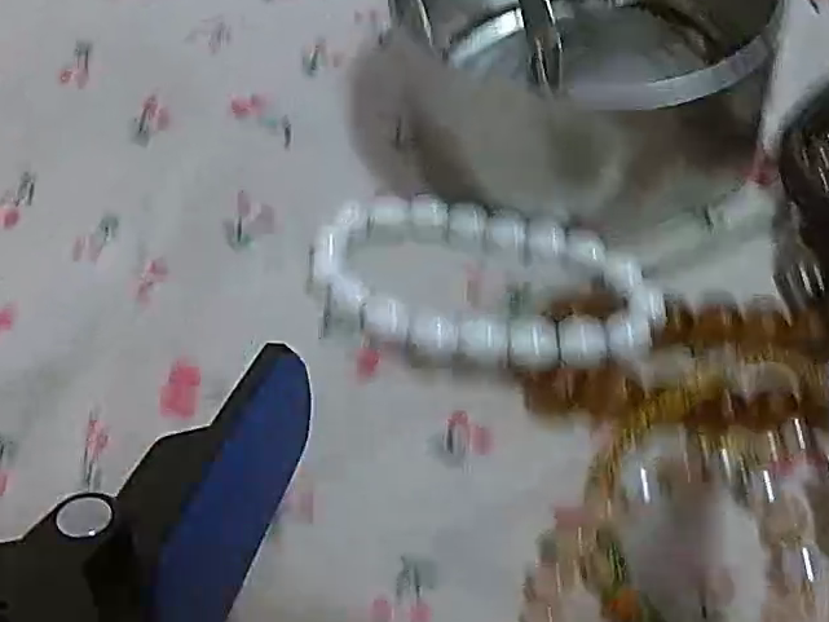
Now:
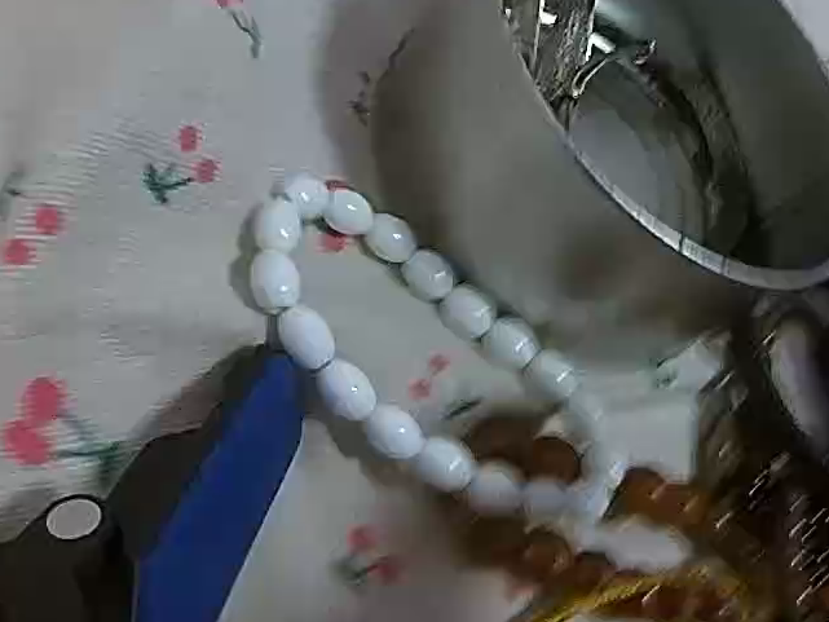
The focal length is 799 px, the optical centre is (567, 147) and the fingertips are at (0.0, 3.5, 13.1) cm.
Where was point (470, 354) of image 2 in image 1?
[510, 263]
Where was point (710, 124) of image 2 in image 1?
[702, 16]
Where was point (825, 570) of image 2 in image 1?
out of view
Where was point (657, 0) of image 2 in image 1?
out of view
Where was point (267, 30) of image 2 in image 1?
[298, 122]
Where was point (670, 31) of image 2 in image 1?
out of view
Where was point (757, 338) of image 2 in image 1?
[797, 155]
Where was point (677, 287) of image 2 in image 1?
[656, 141]
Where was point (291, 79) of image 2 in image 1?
[328, 144]
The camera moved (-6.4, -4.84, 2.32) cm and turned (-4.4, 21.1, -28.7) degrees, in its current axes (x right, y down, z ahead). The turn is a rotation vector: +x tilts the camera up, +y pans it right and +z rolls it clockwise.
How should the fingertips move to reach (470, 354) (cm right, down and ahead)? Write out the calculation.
Match in image 1: (510, 263)
Lens distortion: small
With the camera's turn undone = (510, 263) rotated by (4.4, -21.1, 28.7) degrees = (165, 88)
Disparity in x = 165 − 470 = -305 px
Pixels from centre = 165 − 567 = -402 px
Depth = (focal length × move right − pixels from centre × move ahead) ÷ disparity = (799 × (-6.4) − (-402) × 2.32) ÷ (-305) = (-5113.6 − (-932.64)) ÷ (-305) = -4180.96 ÷ (-305) = 13.7 cm
Right of the camera ≈ -1.7 cm
Down from the camera ≈ 3.7 cm
Offset = (right, down, depth) − fingertips = (-1.7, 3.7, 13.7) − (0.0, 3.5, 13.1) = (-1.7, 0.2, 0.6) cm
Is that point where the fingertips would close? maybe
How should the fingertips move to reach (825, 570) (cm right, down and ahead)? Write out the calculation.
Match in image 1: out of view, so can't triangulate
Depth by eye ≈ 16.4 cm
Right of the camera ≈ 6.2 cm
Down from the camera ≈ 10.1 cm
Offset = (right, down, depth) − fingertips = (6.2, 10.1, 16.4) − (0.0, 3.5, 13.1) = (6.2, 6.6, 3.3) cm
Is that point where the fingertips would close? no
